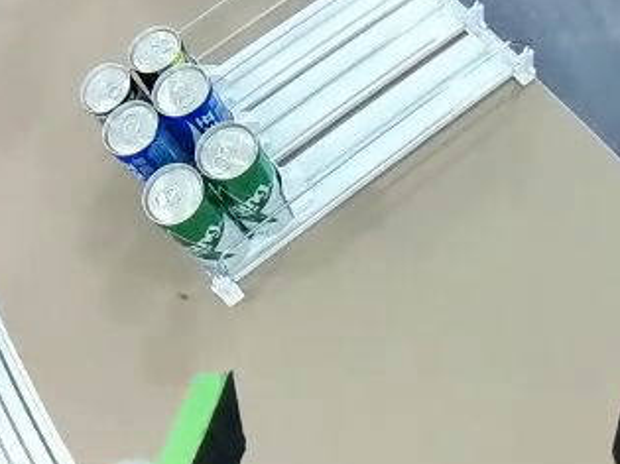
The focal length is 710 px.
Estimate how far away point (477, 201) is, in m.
0.663
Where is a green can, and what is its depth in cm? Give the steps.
Location: (241, 170)
Endpoints: (215, 193), (267, 158)
Size in the image = sqrt((267 - 215)**2 + (193 - 158)**2) = 63 px
Actual size ~ 5.1 cm
Distance = focal length * actual size / size in the image = 710 * 5.1 / 63 = 57.5 cm
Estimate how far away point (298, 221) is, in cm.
66.1
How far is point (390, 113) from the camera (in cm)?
69.8
